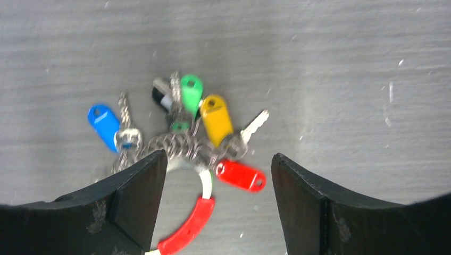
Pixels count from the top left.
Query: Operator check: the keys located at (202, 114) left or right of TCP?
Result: Left.
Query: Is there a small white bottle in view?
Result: Nope.
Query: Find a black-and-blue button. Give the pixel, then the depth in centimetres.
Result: Black-and-blue button not found.
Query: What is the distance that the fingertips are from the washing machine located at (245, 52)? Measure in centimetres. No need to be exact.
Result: Not in the image.
